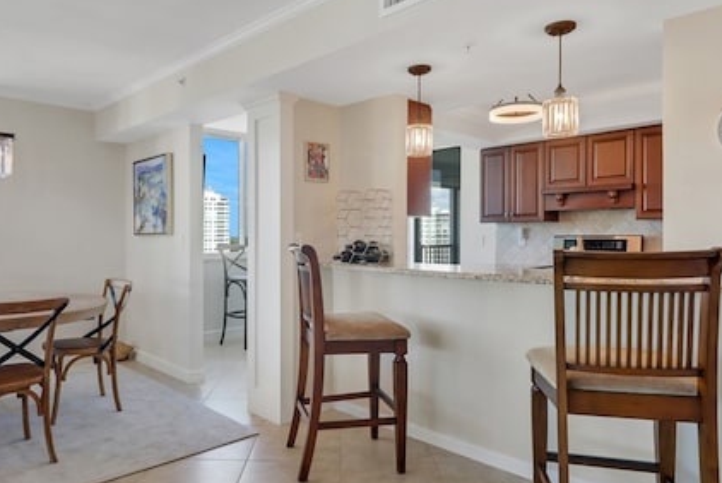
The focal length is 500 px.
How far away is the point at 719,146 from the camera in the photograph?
2.23 metres

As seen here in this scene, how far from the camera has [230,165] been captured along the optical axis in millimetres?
5923

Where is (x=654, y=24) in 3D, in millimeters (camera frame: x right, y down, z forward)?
(1330, -986, 2441)

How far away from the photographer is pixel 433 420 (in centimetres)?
285

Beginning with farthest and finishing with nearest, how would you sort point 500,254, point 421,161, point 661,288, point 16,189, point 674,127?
point 500,254, point 16,189, point 421,161, point 674,127, point 661,288

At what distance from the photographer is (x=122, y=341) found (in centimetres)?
480

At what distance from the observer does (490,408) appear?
8.53 feet

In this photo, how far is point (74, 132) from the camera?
4541mm

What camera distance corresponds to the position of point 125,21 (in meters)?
2.87

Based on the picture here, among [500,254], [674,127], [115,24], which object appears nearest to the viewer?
[674,127]

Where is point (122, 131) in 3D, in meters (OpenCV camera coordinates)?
(-2.13, -0.98, 4.32)

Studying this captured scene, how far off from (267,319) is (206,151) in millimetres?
3041

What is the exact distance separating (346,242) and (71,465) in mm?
2079

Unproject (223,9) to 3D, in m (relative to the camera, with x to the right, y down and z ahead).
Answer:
(-0.77, -1.27, 2.74)

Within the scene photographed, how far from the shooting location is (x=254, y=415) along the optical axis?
3.29m

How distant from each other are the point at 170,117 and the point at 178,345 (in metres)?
1.91

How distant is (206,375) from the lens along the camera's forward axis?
4.23 metres

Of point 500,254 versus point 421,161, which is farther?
point 500,254

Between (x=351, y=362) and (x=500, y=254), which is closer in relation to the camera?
(x=351, y=362)

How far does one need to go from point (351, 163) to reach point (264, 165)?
2.00ft

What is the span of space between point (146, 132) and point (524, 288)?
353cm

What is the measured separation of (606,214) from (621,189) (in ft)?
1.36
